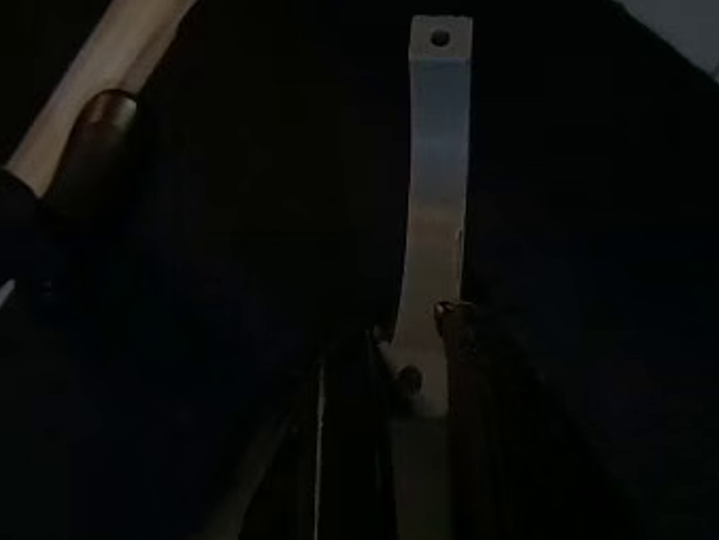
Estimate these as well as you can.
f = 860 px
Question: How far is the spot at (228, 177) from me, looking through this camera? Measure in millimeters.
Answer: 623

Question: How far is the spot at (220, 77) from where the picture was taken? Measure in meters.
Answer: 0.621

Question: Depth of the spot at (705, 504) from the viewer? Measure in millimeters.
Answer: 591

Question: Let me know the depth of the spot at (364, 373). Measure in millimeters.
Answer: 98

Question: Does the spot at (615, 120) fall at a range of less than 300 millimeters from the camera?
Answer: Nope.

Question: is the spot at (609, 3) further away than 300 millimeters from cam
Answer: Yep.

